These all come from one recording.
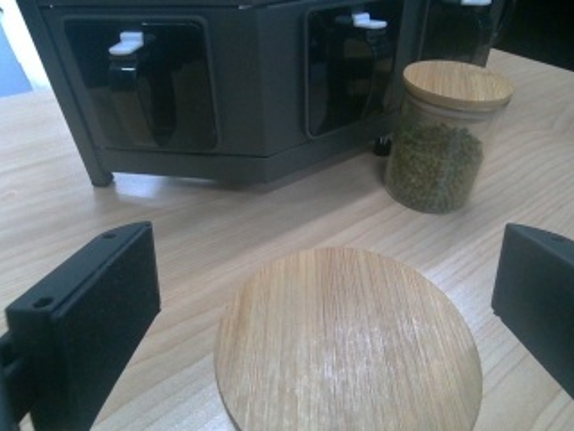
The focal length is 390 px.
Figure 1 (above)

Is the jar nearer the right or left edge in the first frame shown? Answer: Right.
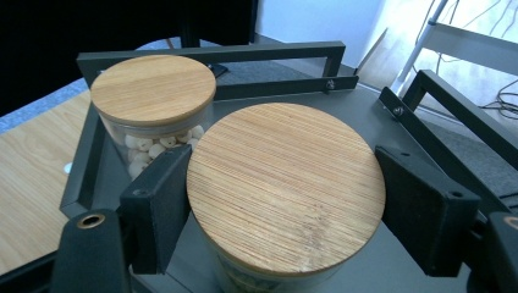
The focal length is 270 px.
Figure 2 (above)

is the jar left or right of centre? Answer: Left.
